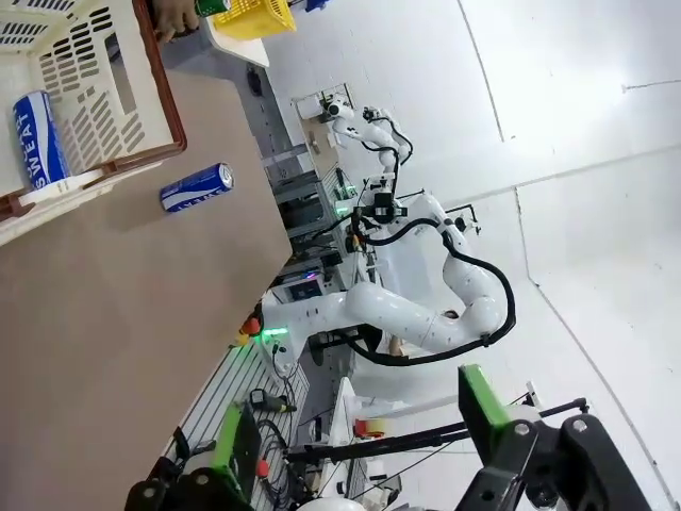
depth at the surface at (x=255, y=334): 110.6 cm
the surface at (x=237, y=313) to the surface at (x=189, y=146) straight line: 39.8 cm
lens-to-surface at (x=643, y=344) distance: 275.3 cm
